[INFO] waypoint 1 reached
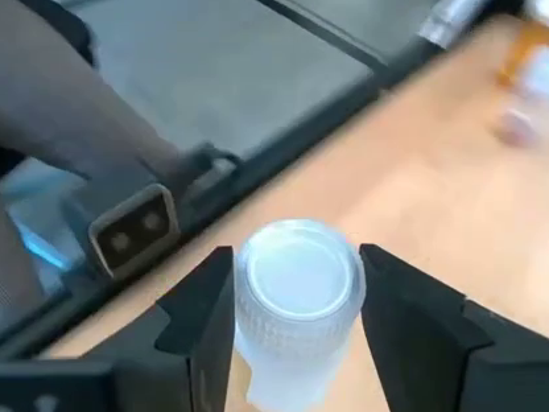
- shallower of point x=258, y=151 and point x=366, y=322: point x=366, y=322
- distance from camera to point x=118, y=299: 0.231 m
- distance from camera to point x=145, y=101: 1.479 m
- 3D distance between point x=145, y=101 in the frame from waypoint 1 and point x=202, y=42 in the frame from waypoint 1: 0.403 m
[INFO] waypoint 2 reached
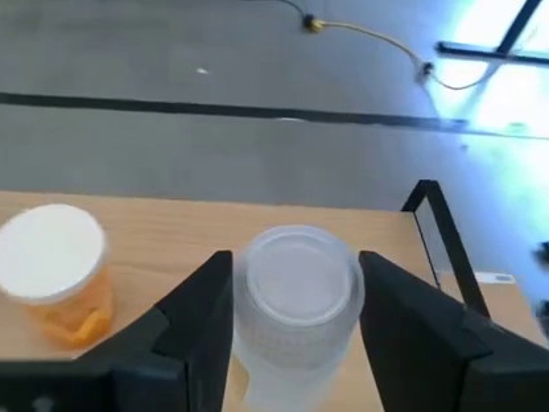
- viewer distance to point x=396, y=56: 2.353 m
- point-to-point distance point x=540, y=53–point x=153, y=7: 2.316 m
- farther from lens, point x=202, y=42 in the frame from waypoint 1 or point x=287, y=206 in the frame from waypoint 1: point x=202, y=42 in the frame from waypoint 1
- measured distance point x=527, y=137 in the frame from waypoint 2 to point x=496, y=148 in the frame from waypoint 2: 0.223 m
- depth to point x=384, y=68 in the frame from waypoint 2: 2.258 m
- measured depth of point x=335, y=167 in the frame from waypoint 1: 0.297 m
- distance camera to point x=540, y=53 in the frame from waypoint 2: 2.592 m
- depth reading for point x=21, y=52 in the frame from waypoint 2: 1.902 m
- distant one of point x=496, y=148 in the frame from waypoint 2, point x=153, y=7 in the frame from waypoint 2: point x=153, y=7 in the frame from waypoint 2
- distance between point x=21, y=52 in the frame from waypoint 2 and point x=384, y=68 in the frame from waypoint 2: 1.796 m
